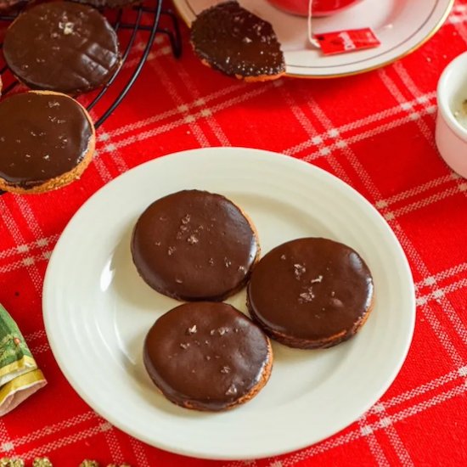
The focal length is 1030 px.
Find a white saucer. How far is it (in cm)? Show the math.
Position in the image: (130, 308)
Edge pixels: (43, 298), (413, 316)
Apparent size = √((413 - 43)² + (316 - 298)²) = 370 px
Real size ≈ 16.7 cm
Depth = focal length × real size / apparent size = 1030 × 16.7 / 370 = 46.5 cm
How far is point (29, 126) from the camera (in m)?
0.48
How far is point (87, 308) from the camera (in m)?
0.47
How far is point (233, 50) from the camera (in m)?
0.54
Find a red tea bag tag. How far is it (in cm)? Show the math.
Position in the image: (346, 41)
Edge pixels: (316, 42), (377, 38)
Apparent size = √((377 - 316)² + (42 - 38)²) = 61 px
Real size ≈ 3.3 cm
Depth = focal length × real size / apparent size = 1030 × 3.3 / 61 = 55.7 cm
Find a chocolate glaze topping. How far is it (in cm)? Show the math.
Position in the image: (206, 355)
Edge pixels: (143, 350), (271, 363)
Apparent size = √((271 - 143)² + (363 - 350)²) = 129 px
Real size ≈ 5.5 cm
Depth = focal length × real size / apparent size = 1030 × 5.5 / 129 = 43.9 cm
